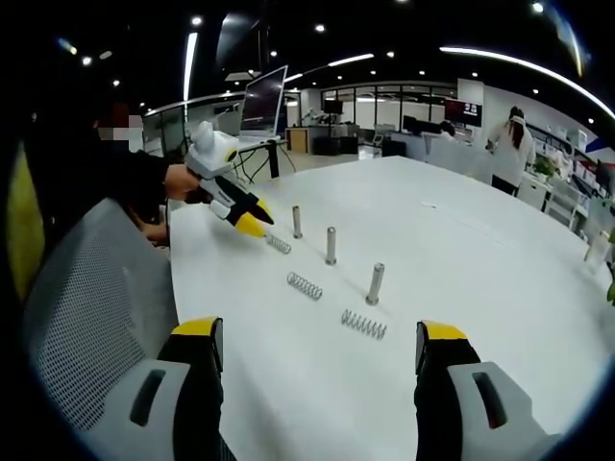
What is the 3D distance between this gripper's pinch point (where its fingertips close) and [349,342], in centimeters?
8.9

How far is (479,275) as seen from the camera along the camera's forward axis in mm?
251

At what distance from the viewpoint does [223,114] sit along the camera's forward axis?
4.429m

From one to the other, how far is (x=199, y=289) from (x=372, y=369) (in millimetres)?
250

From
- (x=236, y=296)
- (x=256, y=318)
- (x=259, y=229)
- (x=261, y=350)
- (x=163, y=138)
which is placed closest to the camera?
(x=261, y=350)

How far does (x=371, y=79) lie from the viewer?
181.61 inches

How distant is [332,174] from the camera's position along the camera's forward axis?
71.4 centimetres

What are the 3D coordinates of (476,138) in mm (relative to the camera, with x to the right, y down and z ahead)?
(2439, -1460, 2121)

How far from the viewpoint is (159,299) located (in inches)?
9.24

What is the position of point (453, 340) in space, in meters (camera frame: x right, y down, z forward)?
(0.070, 0.054, 0.076)

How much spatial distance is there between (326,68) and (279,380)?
6346 millimetres

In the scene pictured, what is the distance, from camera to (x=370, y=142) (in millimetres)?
5295

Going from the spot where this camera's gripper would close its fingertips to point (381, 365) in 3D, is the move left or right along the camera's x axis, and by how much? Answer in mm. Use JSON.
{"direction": "right", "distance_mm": 61}

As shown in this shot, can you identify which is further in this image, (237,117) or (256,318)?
(237,117)

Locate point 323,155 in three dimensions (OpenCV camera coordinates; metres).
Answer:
(0.182, -1.906, 4.623)

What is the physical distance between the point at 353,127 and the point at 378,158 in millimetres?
4603

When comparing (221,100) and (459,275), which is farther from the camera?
(221,100)

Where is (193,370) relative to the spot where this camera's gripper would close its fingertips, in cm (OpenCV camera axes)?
(-5.4, -0.6, -6.7)

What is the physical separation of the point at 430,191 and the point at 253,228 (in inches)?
21.71

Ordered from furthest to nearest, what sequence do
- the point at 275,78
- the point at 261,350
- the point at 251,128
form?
the point at 251,128, the point at 275,78, the point at 261,350

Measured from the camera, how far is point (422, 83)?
394.4 centimetres

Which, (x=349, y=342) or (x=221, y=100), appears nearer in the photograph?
(x=349, y=342)

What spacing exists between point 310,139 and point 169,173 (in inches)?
185.88

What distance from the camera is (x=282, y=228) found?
39.7cm

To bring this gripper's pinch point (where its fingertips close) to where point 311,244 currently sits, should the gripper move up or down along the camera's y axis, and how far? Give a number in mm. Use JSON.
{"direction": "up", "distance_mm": 45}

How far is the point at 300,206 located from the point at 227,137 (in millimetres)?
249

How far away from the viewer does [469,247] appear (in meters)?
0.316
